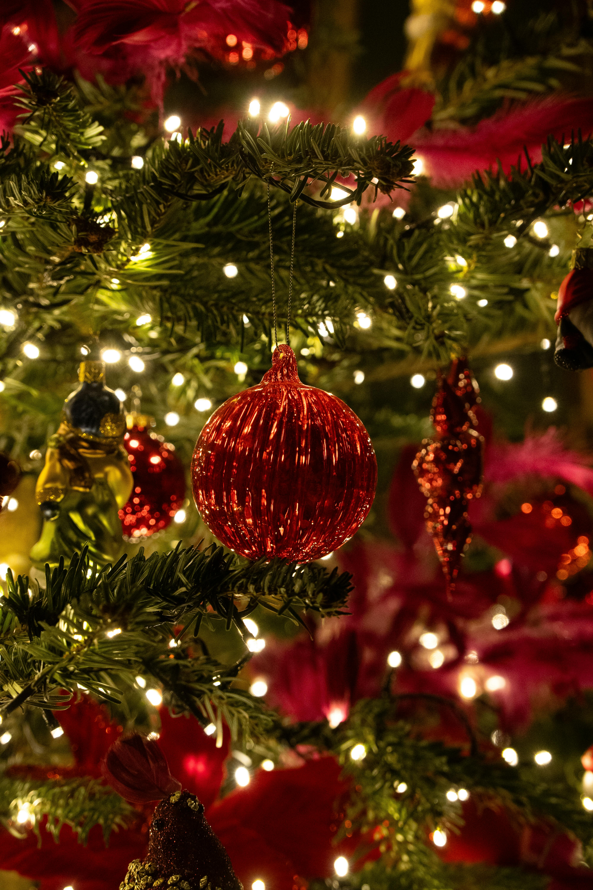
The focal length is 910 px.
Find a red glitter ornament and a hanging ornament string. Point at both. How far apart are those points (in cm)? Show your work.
Red glitter ornament: pixel (451, 467), depth ≈ 49.1 cm
Hanging ornament string: pixel (271, 266), depth ≈ 41.3 cm
Difference in the image plane ≈ 13.3 cm
Depth difference = 49.1 - 41.3 = 7.8 cm
Distance = √(difference in the image plane² + depth difference²) = √(13.3² + 7.8²) = 15.4 cm
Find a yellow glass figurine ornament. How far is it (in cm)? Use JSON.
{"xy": [84, 475], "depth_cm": 43.8}
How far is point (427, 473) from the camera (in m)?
0.498
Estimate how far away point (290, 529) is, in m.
0.384
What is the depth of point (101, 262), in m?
0.426
